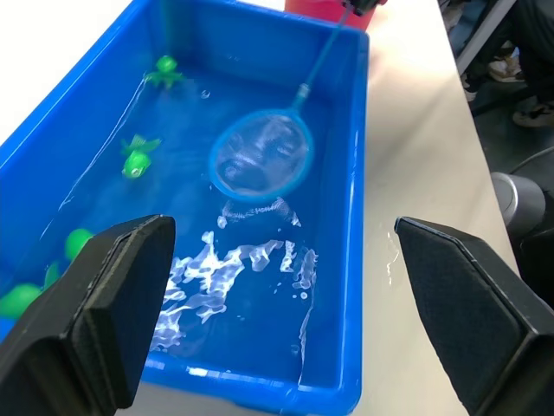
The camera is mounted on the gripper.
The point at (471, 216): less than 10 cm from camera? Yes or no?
no

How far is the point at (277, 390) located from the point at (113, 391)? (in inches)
2.7

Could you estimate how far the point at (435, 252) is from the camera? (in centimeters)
7.7

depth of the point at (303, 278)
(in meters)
0.194

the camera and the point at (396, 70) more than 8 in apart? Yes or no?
yes

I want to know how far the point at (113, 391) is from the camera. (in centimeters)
6.1

